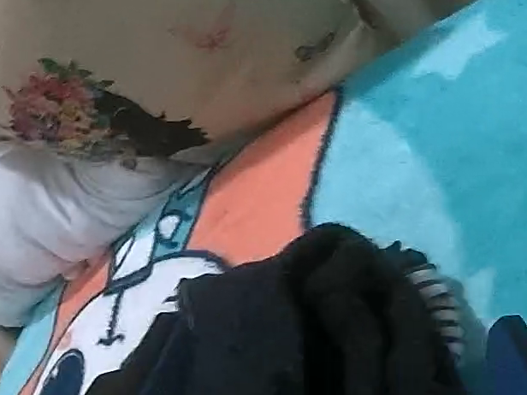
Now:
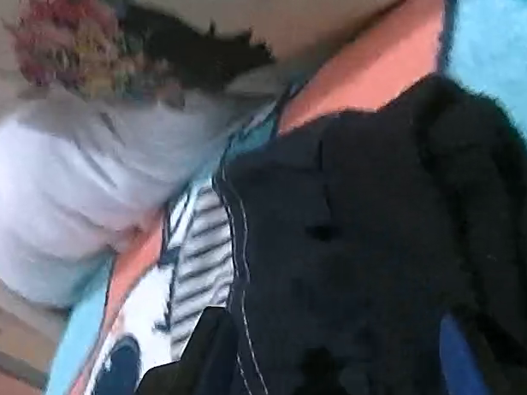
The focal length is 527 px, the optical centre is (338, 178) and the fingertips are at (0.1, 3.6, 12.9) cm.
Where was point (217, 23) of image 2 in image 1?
[167, 112]
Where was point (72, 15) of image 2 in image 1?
[60, 93]
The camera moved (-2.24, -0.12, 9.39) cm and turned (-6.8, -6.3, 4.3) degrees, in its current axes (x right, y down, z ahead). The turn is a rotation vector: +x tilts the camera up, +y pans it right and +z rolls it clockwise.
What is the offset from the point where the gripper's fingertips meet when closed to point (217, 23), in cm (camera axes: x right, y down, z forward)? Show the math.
Match in image 1: (167, 112)
Lens distortion: too large to triangulate
Estimated depth ≈ 25.7 cm
Right of the camera ≈ -6.2 cm
Down from the camera ≈ -7.9 cm
Offset = (right, down, depth) - fingertips = (-6.2, -7.9, 25.7) - (0.1, 3.6, 12.9) = (-6.3, -11.5, 12.8) cm
Between the fingers? no
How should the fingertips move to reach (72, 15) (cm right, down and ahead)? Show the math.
Match in image 1: (60, 93)
Lens distortion: too large to triangulate
Estimated depth ≈ 23.8 cm
Right of the camera ≈ -13.8 cm
Down from the camera ≈ -8.4 cm
Offset = (right, down, depth) - fingertips = (-13.8, -8.4, 23.8) - (0.1, 3.6, 12.9) = (-13.9, -12.0, 10.9) cm
Between the fingers? no
